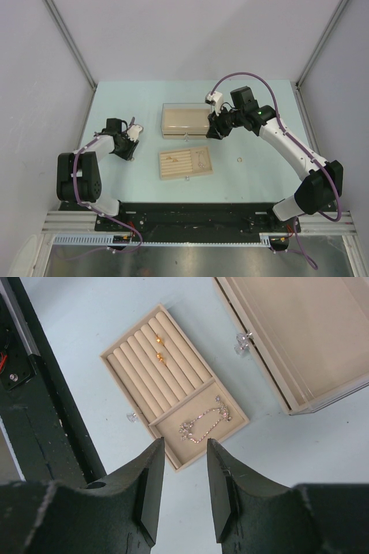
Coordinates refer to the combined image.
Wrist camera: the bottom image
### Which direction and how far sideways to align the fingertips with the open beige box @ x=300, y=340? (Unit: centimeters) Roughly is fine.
right 15 cm

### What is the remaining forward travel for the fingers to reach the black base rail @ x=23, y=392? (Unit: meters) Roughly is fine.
roughly 0.23 m

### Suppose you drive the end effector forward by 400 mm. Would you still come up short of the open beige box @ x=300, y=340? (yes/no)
no

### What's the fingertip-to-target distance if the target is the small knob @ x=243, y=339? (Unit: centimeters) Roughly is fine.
roughly 20 cm

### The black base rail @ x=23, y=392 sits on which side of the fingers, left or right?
left

